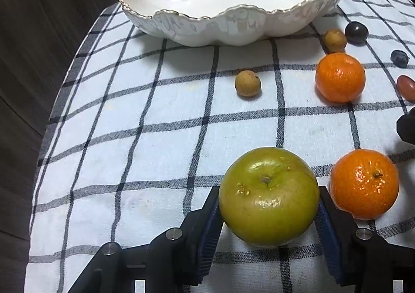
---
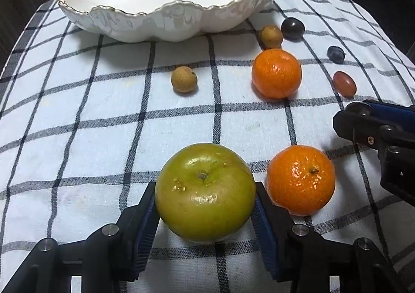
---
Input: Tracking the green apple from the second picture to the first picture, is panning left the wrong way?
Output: yes
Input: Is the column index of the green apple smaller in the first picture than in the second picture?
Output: no
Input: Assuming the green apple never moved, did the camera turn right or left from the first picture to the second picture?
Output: right
